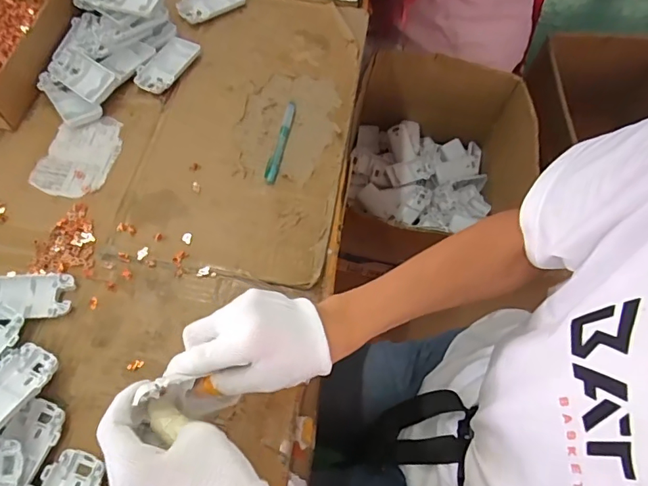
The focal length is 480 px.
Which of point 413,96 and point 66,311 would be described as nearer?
point 66,311

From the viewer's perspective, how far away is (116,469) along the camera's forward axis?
0.986 feet

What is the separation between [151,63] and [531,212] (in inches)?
19.31

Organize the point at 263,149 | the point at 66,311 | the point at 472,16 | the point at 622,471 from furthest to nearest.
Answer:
the point at 472,16, the point at 263,149, the point at 66,311, the point at 622,471

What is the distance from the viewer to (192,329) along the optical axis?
1.186ft

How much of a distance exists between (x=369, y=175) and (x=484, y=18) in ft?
1.115

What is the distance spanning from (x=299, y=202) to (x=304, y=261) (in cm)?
7.4

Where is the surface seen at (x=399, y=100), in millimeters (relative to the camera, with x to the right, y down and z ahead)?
(140, -267, 888)

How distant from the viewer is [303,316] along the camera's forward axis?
0.376m

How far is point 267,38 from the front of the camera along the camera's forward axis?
25.70 inches

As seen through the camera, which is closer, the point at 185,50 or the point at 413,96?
the point at 185,50

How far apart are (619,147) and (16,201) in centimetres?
58.6

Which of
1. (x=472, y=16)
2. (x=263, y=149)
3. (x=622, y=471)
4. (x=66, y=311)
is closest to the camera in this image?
(x=622, y=471)

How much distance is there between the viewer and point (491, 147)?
92.2 centimetres

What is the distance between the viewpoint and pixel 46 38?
0.597 metres

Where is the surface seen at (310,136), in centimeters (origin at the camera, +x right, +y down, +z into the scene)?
(-1.7, -13.1, 58.8)

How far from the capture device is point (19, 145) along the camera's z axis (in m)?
0.557

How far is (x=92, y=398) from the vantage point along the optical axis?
436 millimetres

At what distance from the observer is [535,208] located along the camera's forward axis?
1.375ft

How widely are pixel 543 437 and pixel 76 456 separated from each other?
0.374 metres

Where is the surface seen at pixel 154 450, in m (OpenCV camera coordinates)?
(-0.112, 0.137, 0.315)

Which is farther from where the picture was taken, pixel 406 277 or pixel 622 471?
pixel 406 277

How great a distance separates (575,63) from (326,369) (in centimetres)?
117.1
